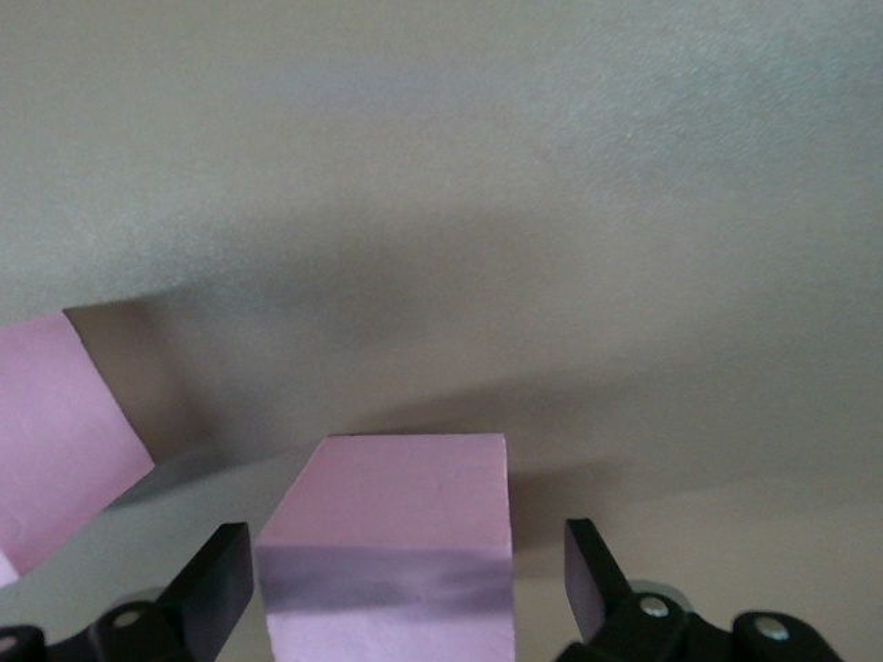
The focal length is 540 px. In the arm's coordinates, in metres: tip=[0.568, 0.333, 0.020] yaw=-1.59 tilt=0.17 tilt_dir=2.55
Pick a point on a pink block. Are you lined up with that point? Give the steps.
Pink block: at (393, 531)
Spot straight below the gripper: (409, 527)
Gap right in the picture ≈ 0.003 m
Gap up in the picture ≈ 0.023 m
Picture right, in the arm's axes = (cos(yaw), sin(yaw)) = (cos(-1.59), sin(-1.59)) = (-0.019, -1.000)
Picture up, in the arm's axes = (-sin(yaw), cos(yaw)) = (1.000, -0.019)
Move = gap right * picture right + gap up * picture up = 0.003 * (-0.019, -1.000) + 0.023 * (1.000, -0.019) = (0.023, -0.003) m
Goal = tip + move = (0.568, 0.333) + (0.023, -0.003) = (0.591, 0.330) m
Distance to move = sqrt(0.023^2 + (-0.003)^2) = 0.023 m
Lined up (within 0.02 m)? 0.023 >= 0.02, so no
